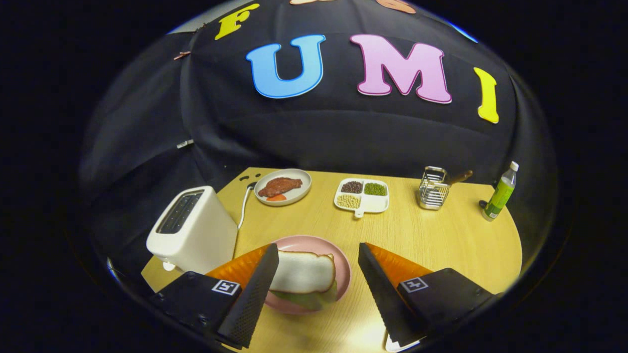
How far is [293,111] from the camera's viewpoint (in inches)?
22.69

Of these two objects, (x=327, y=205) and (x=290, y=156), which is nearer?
(x=327, y=205)

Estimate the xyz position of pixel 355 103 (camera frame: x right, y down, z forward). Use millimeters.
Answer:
(137, -285, 494)

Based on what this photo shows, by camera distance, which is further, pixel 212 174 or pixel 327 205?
pixel 212 174

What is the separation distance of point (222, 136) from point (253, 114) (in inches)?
10.38

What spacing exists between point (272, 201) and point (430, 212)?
0.472m

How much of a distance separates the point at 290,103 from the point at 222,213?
0.487 metres

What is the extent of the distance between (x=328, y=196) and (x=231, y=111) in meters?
0.628

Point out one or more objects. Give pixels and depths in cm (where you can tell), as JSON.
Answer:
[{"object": "green bottle", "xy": [500, 193]}, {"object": "wooden table", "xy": [446, 236], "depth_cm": 28.4}, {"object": "white toaster", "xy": [193, 229], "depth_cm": 21.5}, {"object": "pink plate", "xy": [315, 242], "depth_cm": 33.5}, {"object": "wire utensil holder", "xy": [433, 188]}]

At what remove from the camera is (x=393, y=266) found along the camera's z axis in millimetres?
92

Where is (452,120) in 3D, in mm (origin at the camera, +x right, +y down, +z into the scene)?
(490, -241, 398)

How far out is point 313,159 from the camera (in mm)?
676

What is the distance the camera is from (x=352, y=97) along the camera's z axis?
48.3 centimetres

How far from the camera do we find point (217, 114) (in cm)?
67.8

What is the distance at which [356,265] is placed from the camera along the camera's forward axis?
0.939ft

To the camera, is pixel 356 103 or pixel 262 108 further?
pixel 262 108

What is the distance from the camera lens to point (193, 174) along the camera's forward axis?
0.791m

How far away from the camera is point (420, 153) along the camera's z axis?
0.515 metres
